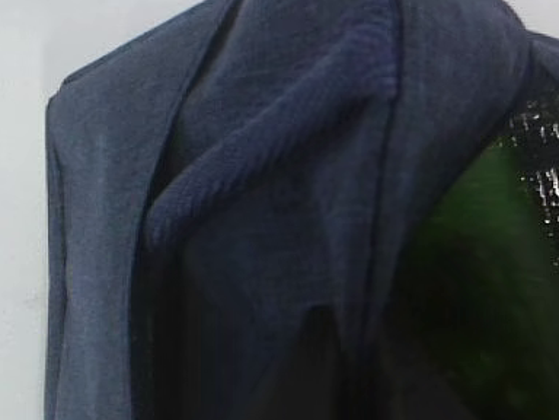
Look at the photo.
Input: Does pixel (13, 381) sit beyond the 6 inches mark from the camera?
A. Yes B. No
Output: A. Yes
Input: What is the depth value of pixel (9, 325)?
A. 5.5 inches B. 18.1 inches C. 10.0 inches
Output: C. 10.0 inches
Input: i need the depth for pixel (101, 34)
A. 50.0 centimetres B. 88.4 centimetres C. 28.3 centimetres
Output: C. 28.3 centimetres
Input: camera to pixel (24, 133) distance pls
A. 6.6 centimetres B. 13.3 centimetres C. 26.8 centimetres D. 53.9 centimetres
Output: C. 26.8 centimetres
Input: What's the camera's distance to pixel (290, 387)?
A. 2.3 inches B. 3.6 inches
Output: B. 3.6 inches
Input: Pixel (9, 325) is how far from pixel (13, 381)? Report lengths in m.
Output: 0.018 metres.
